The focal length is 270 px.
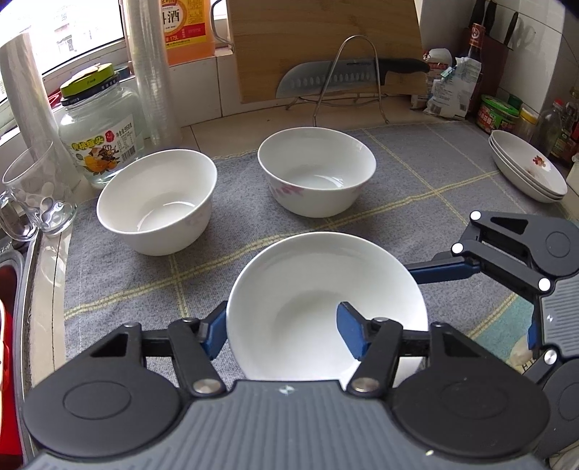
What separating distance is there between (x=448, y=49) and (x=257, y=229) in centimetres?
64.5

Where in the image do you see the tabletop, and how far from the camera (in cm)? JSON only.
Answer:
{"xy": [202, 126], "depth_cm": 38.3}

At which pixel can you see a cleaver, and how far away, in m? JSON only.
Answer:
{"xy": [321, 77], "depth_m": 0.324}

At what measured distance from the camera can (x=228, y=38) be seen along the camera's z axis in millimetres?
272

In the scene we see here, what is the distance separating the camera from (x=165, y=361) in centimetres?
16.5

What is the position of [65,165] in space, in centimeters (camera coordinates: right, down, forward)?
(-27.0, -9.6, 23.8)

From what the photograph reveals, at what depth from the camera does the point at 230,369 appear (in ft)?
0.539

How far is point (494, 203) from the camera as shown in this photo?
28.9 cm

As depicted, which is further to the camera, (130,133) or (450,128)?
(450,128)

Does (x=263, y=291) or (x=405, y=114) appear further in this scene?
(x=405, y=114)

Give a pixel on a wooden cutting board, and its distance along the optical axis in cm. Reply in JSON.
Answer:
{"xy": [325, 40], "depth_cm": 30.3}

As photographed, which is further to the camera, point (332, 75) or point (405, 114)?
point (405, 114)

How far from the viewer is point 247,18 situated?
0.256m

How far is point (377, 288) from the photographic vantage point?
0.525 feet

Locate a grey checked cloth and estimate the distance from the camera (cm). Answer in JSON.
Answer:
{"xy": [416, 174], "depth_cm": 31.5}

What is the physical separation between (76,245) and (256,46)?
12.60 inches

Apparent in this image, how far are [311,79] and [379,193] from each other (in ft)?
0.613

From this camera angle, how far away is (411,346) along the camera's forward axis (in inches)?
3.44

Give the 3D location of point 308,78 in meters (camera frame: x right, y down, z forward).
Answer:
(0.029, -0.224, 0.319)

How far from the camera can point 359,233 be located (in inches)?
9.71

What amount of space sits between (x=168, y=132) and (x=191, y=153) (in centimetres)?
13.4
